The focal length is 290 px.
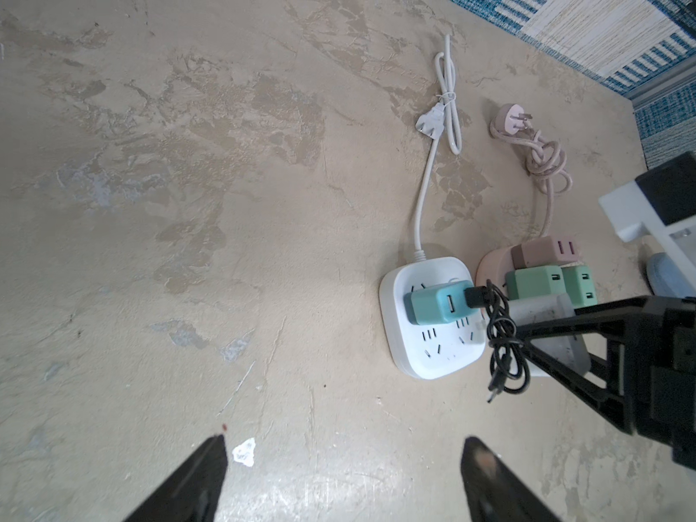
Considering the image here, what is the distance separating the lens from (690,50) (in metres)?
0.541

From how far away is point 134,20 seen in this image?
9.45 inches

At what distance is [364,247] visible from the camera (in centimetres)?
28.9

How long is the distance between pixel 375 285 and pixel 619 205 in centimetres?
18.4

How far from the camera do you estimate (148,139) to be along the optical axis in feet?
0.752

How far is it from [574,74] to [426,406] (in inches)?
24.52

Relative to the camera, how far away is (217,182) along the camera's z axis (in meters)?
0.245

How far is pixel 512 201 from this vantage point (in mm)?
396

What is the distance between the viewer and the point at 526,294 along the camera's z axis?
29.8 centimetres

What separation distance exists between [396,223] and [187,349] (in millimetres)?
217

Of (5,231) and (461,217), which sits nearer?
(5,231)

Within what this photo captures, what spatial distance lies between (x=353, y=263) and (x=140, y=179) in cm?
18.6

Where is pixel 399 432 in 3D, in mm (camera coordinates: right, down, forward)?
(47, 146, 271)

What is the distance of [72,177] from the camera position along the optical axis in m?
0.205

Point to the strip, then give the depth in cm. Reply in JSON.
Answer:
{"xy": [422, 357], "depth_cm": 25.9}

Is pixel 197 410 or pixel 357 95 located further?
pixel 357 95

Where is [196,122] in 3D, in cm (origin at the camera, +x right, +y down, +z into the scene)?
(-13.0, -11.1, 24.6)

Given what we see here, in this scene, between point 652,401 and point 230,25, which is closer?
point 652,401
